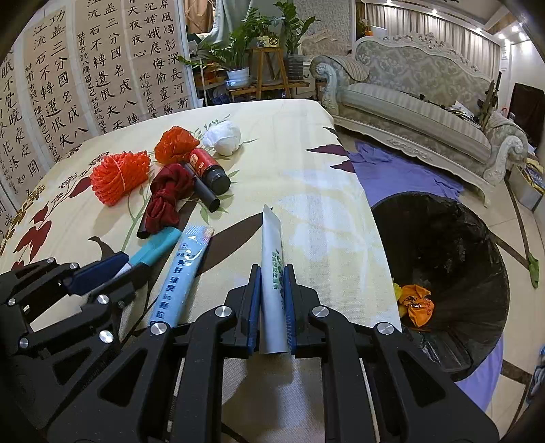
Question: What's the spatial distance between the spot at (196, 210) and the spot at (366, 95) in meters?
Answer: Roughly 1.604 metres

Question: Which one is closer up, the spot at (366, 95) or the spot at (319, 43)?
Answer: The spot at (366, 95)

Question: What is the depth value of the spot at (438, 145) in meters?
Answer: Roughly 1.090 metres

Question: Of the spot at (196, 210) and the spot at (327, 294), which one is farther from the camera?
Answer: The spot at (196, 210)

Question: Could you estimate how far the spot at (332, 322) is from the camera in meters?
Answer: Roughly 0.071 metres

